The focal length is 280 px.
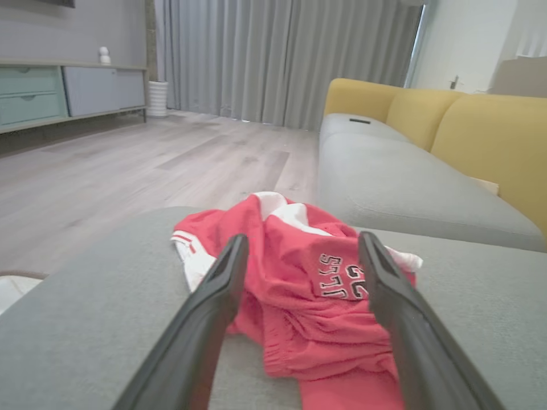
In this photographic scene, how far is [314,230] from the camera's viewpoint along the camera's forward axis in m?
0.285

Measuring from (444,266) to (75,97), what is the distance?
2.385 meters

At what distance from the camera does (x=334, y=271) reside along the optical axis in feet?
0.773

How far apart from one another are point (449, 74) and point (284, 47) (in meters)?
1.974

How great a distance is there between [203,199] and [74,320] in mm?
1137

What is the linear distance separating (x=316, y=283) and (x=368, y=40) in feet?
12.322

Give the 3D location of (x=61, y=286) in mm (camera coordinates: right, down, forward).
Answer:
(-227, 87, 310)

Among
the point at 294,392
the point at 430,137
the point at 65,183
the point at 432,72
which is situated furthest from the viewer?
the point at 432,72

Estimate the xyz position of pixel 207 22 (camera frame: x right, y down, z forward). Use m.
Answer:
(-0.771, -2.142, 3.394)

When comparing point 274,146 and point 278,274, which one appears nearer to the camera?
point 278,274

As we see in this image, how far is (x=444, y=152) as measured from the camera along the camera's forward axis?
1.386 meters

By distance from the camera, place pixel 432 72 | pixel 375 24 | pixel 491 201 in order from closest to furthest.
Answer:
pixel 491 201 < pixel 432 72 < pixel 375 24

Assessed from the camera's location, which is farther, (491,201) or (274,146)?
(274,146)

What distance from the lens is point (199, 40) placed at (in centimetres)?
348.0

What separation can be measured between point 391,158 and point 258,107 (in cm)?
294.6

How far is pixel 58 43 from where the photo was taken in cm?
219.8

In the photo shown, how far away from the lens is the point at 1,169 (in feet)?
4.868

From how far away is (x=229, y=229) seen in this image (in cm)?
24.8

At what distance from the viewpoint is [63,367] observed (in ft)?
0.728

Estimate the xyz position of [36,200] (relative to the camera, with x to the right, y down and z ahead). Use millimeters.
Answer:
(-987, -19, 1227)

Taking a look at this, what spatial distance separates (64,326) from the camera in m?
0.258

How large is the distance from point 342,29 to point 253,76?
1170 millimetres

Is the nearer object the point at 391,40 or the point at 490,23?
the point at 490,23
